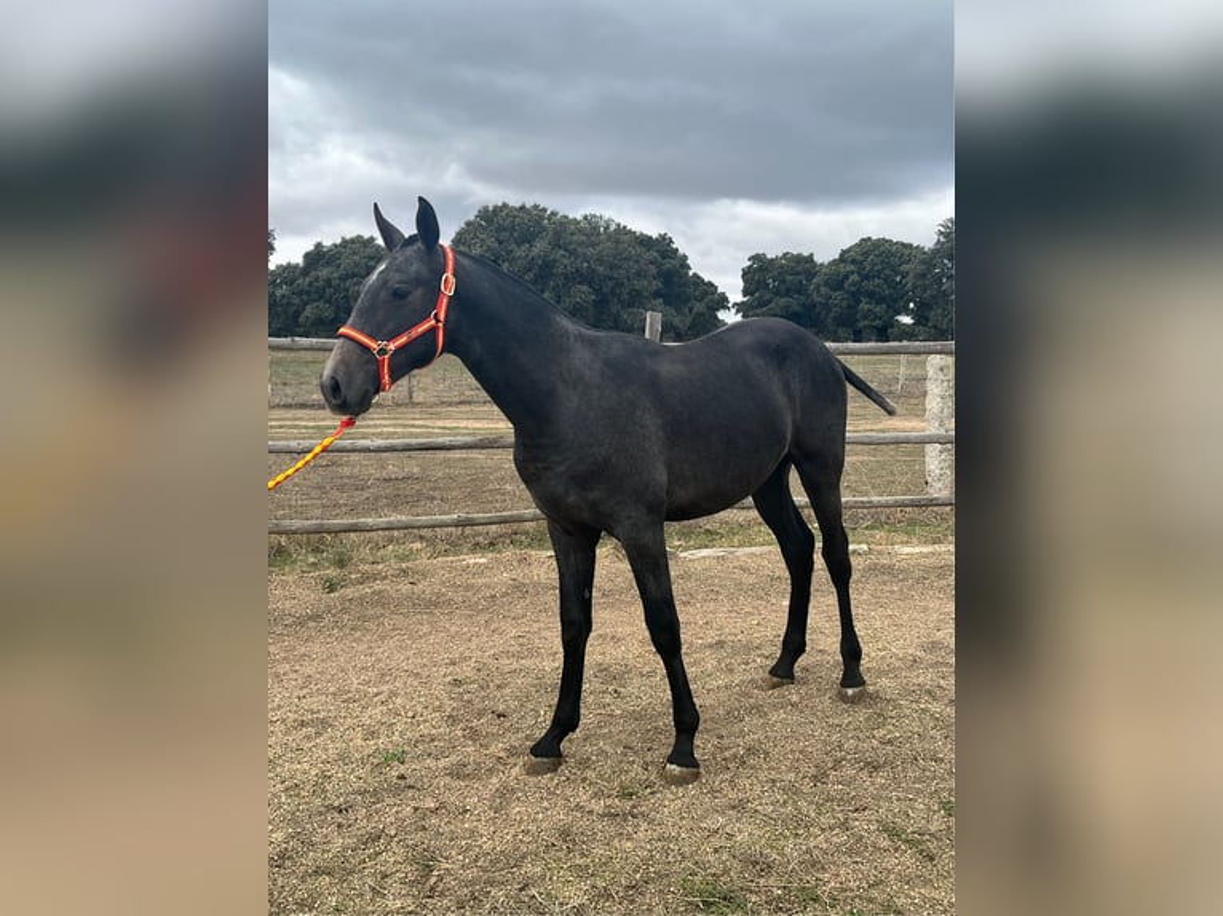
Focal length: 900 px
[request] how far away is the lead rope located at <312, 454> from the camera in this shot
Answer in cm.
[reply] About 240.2 cm.
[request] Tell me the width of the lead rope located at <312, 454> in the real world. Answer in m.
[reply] About 0.021 m.
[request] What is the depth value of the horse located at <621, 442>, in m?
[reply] About 2.712 m.
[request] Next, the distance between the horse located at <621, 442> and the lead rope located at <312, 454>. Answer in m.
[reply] About 0.883 m.
